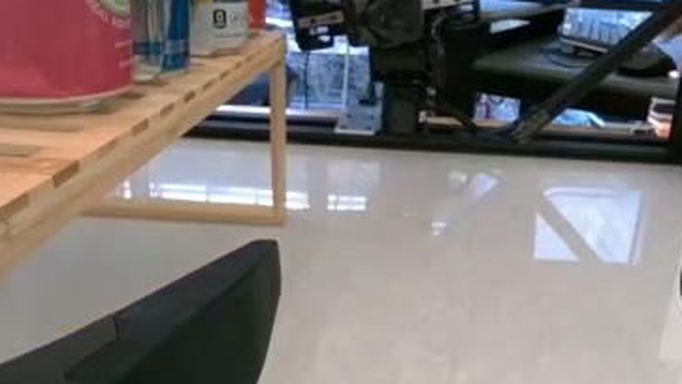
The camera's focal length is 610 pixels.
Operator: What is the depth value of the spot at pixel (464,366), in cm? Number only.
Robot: 37.5
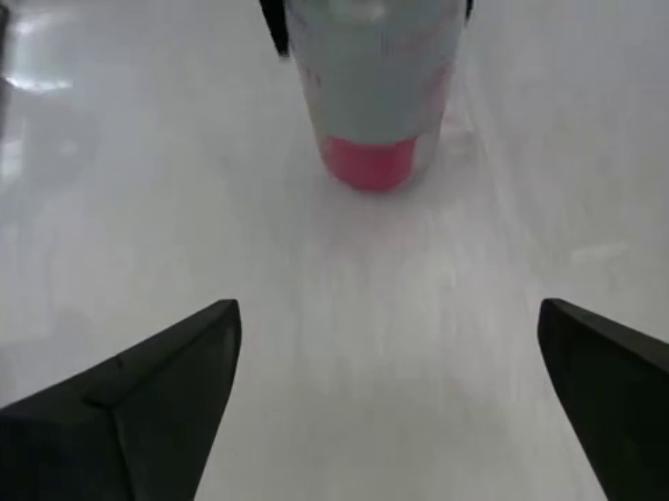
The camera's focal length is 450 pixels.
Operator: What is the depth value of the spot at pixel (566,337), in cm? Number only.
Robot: 9.5
